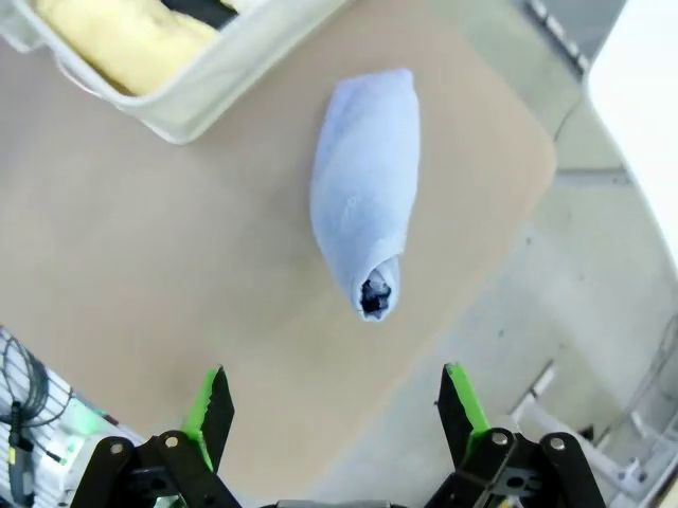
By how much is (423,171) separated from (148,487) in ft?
1.230

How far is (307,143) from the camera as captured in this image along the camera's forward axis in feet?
1.194

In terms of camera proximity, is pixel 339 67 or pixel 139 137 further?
pixel 339 67

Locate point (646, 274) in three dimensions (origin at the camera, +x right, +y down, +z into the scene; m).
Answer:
(1.851, 0.076, 1.799)

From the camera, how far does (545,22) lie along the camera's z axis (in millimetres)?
1346

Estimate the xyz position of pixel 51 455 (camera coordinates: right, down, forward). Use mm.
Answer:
(-462, 310, 433)

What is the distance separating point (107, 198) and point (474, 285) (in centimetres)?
41.0

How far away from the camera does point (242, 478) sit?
1.348 feet

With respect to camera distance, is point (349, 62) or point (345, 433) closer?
point (349, 62)

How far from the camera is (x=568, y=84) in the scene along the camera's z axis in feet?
4.709

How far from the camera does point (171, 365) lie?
36.9 cm

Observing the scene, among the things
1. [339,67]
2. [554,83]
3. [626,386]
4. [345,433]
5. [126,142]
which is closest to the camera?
[126,142]

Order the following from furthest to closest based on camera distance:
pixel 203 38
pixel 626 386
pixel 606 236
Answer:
1. pixel 626 386
2. pixel 606 236
3. pixel 203 38

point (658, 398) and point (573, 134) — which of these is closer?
point (573, 134)

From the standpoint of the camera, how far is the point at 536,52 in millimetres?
1374

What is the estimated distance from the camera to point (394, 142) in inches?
11.75

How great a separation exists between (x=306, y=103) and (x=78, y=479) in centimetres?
56.3

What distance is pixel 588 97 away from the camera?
0.450 m

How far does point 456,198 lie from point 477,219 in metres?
0.037

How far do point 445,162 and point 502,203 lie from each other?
90 mm

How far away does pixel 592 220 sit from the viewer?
5.278 feet

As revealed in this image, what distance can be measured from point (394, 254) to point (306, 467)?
0.342 m

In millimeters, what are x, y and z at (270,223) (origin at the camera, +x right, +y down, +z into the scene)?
(-67, -37, 370)
